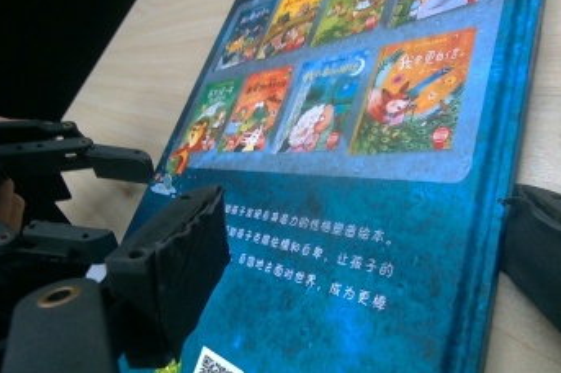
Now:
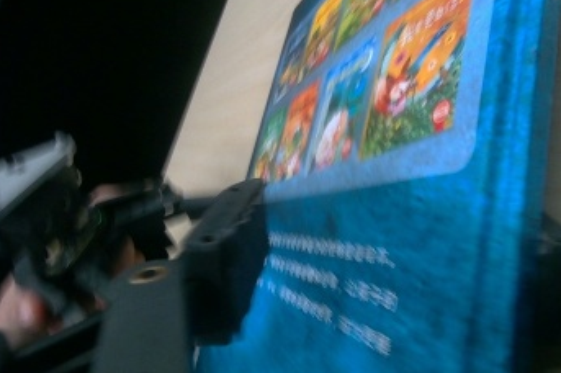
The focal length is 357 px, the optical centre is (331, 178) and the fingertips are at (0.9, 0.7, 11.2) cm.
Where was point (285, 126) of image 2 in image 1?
[239, 98]
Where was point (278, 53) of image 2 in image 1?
[224, 15]
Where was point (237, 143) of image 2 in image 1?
[164, 95]
